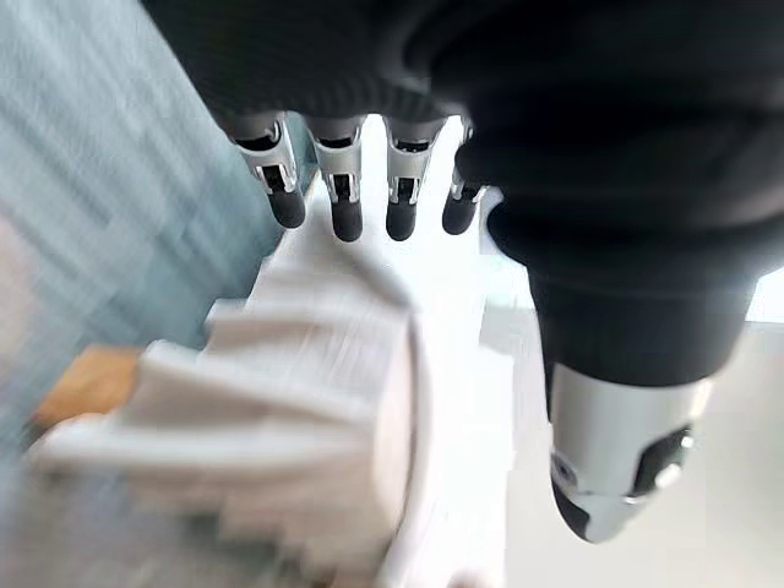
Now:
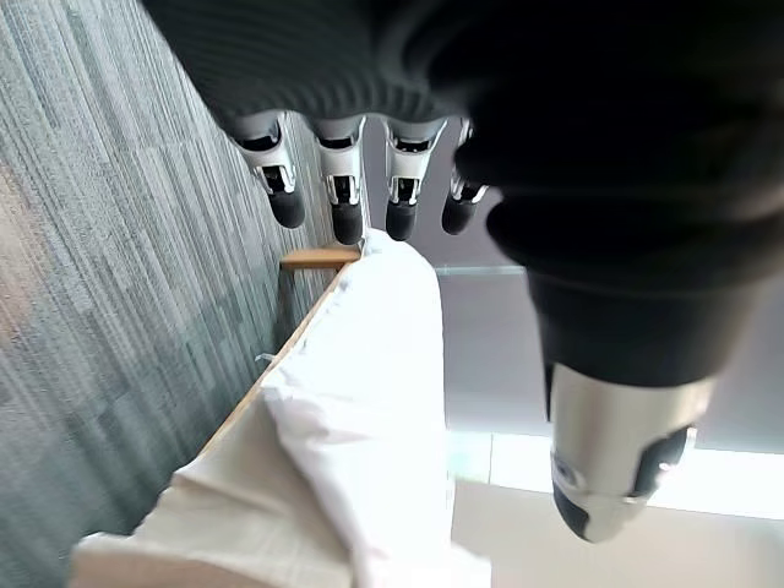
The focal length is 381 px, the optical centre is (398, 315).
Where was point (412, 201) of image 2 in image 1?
on the gripper
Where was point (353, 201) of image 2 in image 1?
on the gripper
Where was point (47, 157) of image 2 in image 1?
out of view
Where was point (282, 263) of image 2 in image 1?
hidden
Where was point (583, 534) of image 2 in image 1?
on the gripper
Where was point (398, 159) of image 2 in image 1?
on the gripper
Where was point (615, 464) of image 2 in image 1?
on the gripper
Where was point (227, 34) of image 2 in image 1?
on the gripper
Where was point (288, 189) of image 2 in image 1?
on the gripper
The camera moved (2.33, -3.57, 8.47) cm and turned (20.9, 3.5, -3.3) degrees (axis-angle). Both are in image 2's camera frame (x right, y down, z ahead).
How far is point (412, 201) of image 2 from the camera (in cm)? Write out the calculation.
Match in image 1: it moves with the camera, so can't triangulate
Estimated depth ~ 16.8 cm
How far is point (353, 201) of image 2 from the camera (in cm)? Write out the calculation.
Match in image 1: it moves with the camera, so can't triangulate
Estimated depth ~ 16.7 cm
